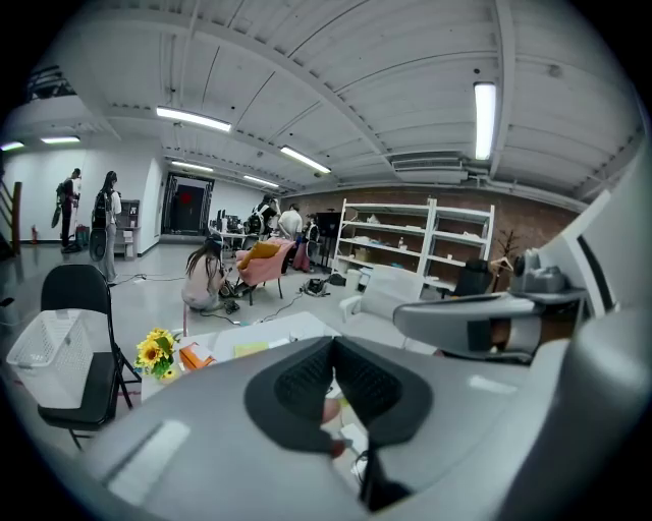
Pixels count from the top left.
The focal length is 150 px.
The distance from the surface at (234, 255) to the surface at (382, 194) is 4374 millimeters.
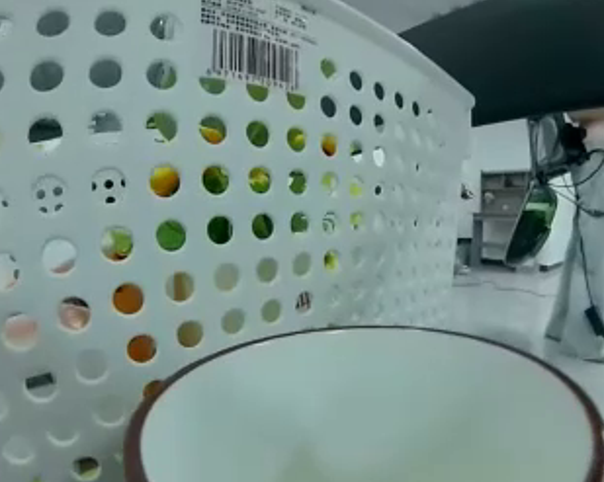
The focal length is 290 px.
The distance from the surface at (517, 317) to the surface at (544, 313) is 246 millimeters.
